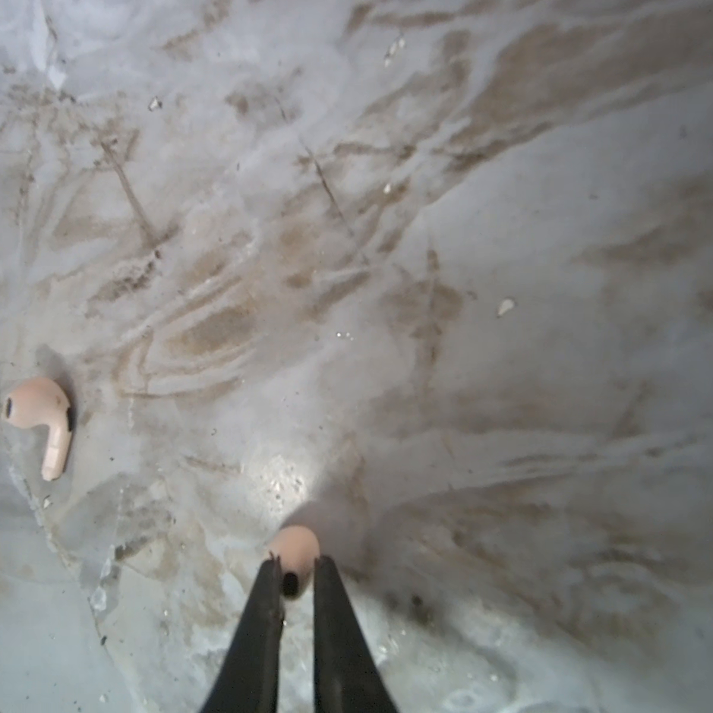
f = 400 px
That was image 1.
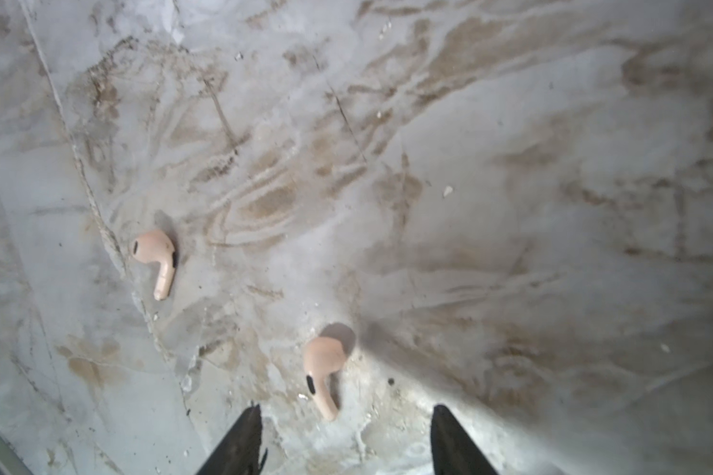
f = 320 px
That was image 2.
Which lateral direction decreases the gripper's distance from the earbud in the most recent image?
left
